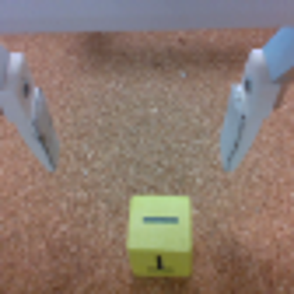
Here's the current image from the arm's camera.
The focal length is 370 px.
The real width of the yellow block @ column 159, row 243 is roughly 3.4 cm.
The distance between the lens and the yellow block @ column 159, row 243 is 19.6 cm.
